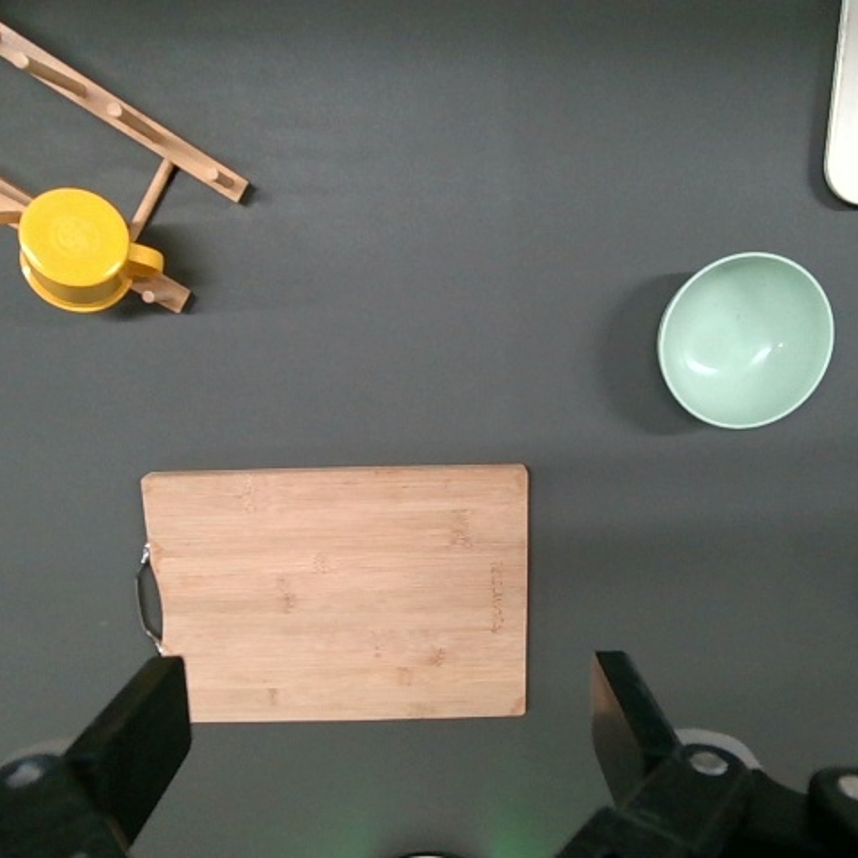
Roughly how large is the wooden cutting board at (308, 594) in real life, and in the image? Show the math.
Real size ≈ 32.4 cm
Opposite edges: (162, 598), (527, 590)
Size in the image = √((527 − 162)² + (598 − 590)²) = 365 px
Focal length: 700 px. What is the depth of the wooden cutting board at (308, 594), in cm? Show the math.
Distance = focal length × real size / size in the image = 700 × 32.4 / 365 = 62.1 cm
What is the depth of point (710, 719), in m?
0.657
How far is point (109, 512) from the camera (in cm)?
60.8
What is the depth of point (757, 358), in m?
0.567
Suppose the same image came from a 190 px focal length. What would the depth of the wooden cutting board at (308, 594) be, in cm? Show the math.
Distance = focal length × real size / size in the image = 190 × 32.4 / 365 = 16.9 cm
